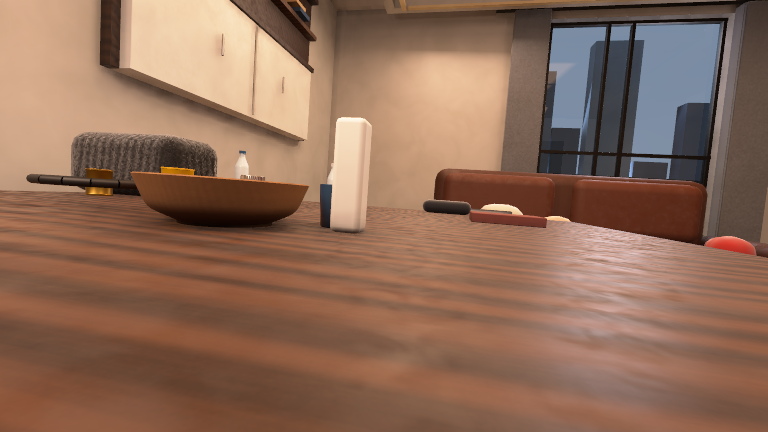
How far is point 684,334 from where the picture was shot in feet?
0.60

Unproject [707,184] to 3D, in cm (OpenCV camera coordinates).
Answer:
(332.2, -32.3, 350.5)

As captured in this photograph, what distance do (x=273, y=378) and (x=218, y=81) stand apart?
2.36 metres

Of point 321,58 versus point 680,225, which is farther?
point 321,58

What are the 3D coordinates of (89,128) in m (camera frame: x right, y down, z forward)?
(-1.287, -0.382, 1.491)

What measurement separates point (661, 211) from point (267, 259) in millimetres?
3209

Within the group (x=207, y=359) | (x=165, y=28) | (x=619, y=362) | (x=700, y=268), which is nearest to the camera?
(x=207, y=359)

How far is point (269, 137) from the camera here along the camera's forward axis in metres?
2.90

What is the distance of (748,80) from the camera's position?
3.19 meters

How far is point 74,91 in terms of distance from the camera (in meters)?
1.42

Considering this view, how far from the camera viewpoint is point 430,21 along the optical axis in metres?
3.91

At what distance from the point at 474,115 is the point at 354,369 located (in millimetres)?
4051

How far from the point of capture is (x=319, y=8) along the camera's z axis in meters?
3.65

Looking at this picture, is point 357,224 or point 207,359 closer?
point 207,359

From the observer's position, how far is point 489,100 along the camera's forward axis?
12.518 feet

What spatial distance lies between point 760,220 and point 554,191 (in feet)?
7.24

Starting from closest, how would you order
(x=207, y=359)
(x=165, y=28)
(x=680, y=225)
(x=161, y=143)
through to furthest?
(x=207, y=359), (x=161, y=143), (x=165, y=28), (x=680, y=225)

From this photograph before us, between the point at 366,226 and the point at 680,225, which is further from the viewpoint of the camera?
the point at 680,225

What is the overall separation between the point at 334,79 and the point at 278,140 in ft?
5.04

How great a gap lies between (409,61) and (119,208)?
12.587 ft

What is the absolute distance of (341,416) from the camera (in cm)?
9.7

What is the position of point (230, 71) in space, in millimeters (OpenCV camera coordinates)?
(-978, -921, 2175)

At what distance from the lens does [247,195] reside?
464mm
